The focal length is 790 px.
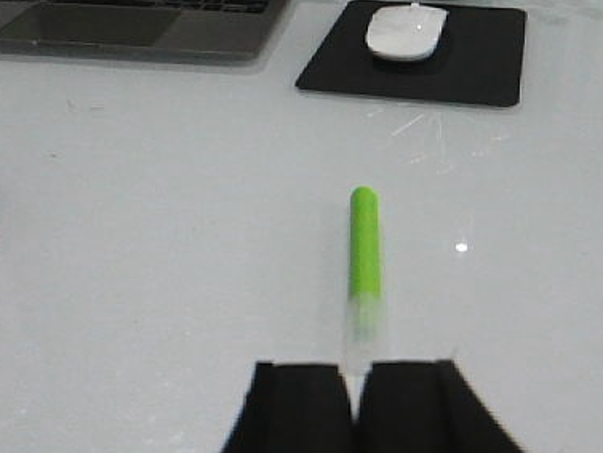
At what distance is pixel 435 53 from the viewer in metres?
0.622

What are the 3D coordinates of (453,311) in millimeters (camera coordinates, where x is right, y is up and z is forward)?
(71, -40, 368)

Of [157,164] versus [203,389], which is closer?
[203,389]

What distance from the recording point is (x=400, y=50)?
1.937ft

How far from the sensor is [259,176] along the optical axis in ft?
1.563

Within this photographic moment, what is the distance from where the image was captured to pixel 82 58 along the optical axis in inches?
24.95

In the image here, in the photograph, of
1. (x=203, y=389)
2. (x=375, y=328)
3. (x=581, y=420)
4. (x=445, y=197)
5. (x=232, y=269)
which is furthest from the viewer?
(x=445, y=197)

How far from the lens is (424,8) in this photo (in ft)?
2.117

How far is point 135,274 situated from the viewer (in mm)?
401

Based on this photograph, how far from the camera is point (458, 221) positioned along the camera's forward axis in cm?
43.1

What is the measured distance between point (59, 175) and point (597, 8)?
50.0cm

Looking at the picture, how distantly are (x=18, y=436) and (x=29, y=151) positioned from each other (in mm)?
240

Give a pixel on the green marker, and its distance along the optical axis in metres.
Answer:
(363,252), 0.391 metres

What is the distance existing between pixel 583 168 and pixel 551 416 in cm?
20.6

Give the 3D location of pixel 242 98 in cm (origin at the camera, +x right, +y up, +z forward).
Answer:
(-4.3, 9.2, 56.9)

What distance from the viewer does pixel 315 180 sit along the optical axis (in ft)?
1.545

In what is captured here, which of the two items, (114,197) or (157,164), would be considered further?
(157,164)

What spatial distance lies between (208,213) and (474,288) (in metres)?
0.155
